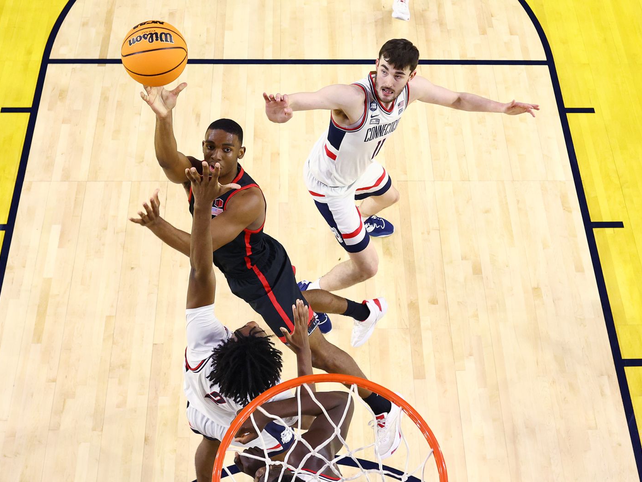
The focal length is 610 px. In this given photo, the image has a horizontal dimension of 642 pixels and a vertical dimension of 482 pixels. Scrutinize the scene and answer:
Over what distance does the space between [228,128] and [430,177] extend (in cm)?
224

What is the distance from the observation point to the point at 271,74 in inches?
215

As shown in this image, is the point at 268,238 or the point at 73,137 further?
the point at 73,137

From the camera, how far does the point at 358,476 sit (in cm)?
312

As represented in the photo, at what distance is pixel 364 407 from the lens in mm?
3926

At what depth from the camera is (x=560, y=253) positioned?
15.1 ft

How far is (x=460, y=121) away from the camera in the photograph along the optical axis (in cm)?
528

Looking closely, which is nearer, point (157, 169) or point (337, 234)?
point (337, 234)

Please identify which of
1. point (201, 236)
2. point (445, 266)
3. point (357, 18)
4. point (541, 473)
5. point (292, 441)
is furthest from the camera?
point (357, 18)

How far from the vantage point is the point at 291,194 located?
15.9ft

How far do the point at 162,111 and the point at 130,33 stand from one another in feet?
2.64

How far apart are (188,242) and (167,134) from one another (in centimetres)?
65

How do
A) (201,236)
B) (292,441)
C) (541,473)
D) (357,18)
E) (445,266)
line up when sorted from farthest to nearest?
(357,18), (445,266), (541,473), (292,441), (201,236)

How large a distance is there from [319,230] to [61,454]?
2.31 meters

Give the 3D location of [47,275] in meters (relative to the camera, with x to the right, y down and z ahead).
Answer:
(-1.97, 0.25, 4.42)

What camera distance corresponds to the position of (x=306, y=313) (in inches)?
106

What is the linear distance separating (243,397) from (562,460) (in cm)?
228

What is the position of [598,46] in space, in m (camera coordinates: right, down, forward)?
(2.63, -1.85, 5.75)

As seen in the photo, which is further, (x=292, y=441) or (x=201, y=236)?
(x=292, y=441)

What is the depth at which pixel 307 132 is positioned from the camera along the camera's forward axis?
17.0 ft

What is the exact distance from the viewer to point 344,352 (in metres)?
3.67

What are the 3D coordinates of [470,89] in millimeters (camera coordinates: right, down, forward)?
(1328, -1340, 5383)

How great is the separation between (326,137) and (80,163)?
7.34 feet
